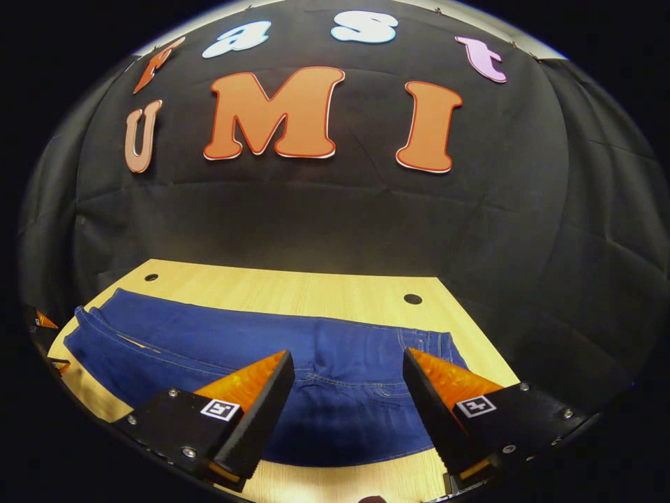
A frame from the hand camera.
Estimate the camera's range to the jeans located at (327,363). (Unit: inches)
Approximately 13 in.
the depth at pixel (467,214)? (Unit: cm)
55 cm, roughly.
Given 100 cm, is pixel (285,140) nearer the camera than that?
Yes.
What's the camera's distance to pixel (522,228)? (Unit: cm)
52 cm or so.
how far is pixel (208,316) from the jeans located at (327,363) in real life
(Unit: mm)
277 mm
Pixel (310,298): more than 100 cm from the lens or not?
No.
